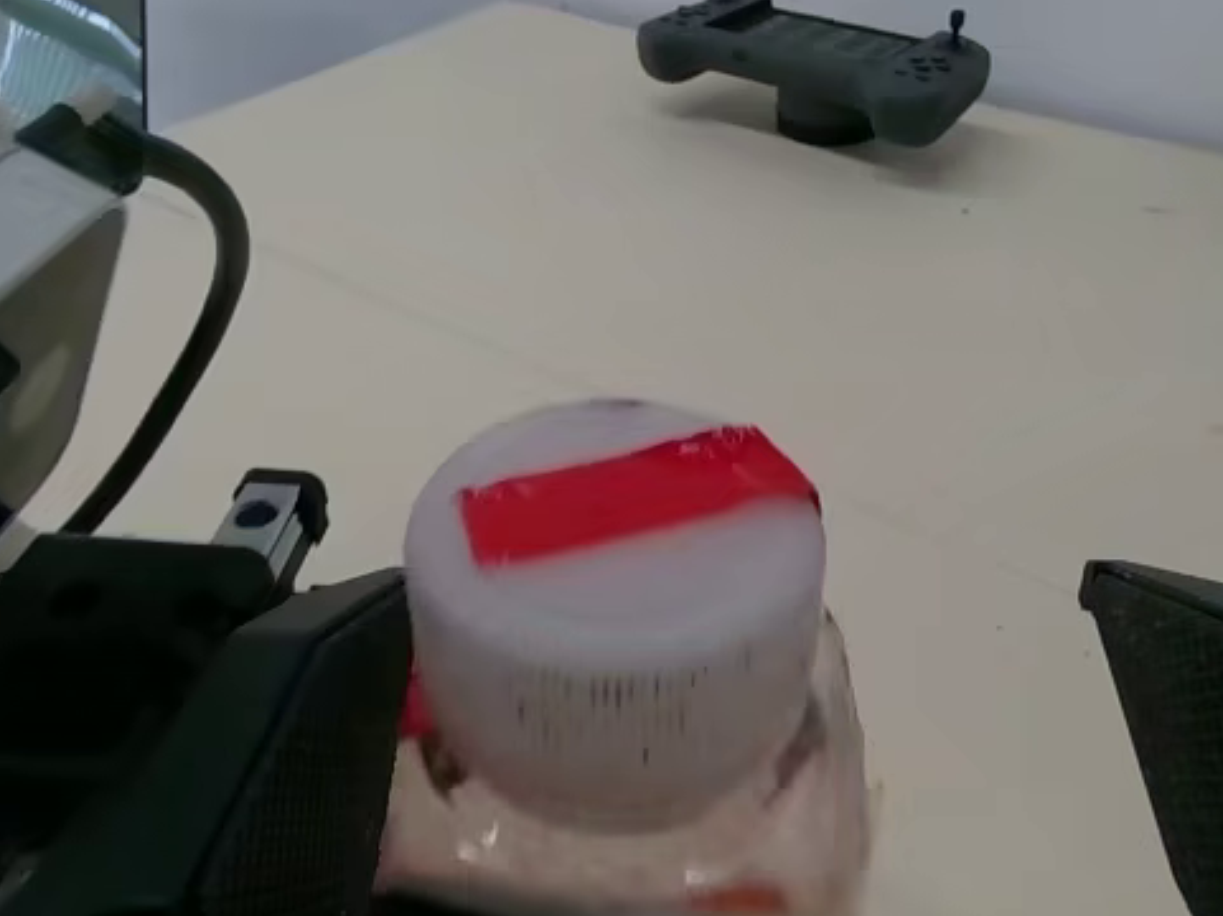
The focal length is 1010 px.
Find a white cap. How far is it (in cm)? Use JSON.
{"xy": [611, 680], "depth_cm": 8.3}
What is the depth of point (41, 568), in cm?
12.4
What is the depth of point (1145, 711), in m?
0.093
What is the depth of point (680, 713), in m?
0.086
